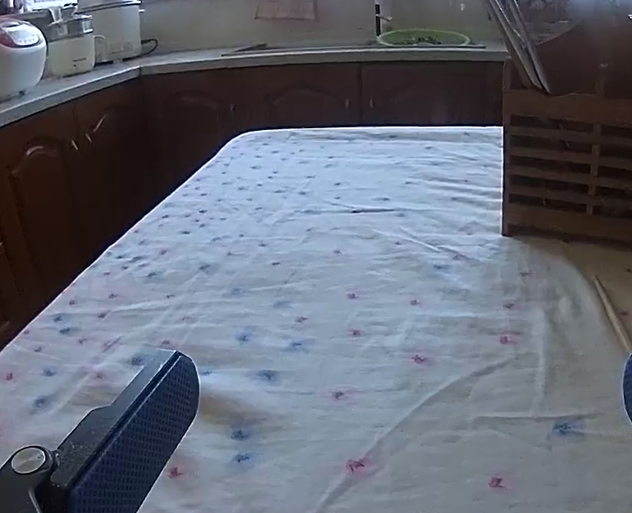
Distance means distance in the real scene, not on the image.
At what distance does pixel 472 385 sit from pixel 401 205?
0.23m

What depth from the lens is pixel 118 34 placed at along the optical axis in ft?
5.53

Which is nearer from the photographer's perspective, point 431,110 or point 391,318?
point 391,318

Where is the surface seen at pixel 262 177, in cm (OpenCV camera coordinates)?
(-5.7, -8.2, 54.2)

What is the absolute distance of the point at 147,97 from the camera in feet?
4.96

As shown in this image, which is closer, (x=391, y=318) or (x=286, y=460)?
(x=286, y=460)

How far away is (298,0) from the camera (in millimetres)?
1777

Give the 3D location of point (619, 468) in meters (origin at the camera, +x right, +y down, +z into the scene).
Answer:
(0.118, 0.091, 0.172)

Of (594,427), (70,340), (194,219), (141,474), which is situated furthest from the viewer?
(194,219)

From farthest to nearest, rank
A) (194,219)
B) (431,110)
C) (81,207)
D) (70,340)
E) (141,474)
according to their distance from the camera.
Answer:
(431,110) > (81,207) > (194,219) > (70,340) > (141,474)

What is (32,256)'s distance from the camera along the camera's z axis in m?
1.08

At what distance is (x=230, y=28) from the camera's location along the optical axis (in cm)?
188.7

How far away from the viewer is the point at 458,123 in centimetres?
138.0

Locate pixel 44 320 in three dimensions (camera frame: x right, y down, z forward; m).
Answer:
(-0.184, 0.046, 0.312)

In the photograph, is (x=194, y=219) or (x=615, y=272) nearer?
(x=615, y=272)

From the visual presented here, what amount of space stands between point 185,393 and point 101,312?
0.24 meters

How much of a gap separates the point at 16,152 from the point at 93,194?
323 millimetres

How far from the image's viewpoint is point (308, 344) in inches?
10.99

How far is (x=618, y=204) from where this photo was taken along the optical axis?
0.32 metres

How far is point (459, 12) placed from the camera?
1688 mm

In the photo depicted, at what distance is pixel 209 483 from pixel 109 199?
4.389 ft

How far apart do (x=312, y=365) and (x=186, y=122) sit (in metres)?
1.41

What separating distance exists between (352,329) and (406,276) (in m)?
0.07
